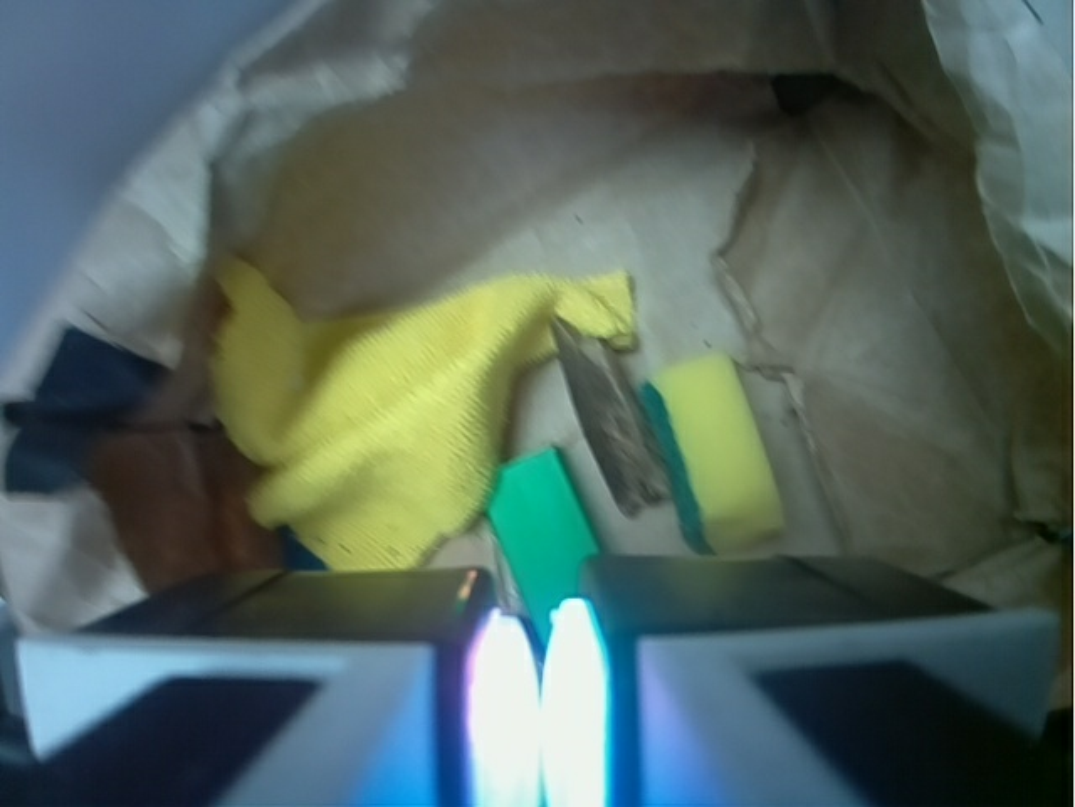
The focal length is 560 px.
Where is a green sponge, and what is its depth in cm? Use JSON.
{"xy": [726, 495], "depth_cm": 15.6}
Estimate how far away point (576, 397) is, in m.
0.180
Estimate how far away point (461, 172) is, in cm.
18.4
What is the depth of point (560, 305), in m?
0.178
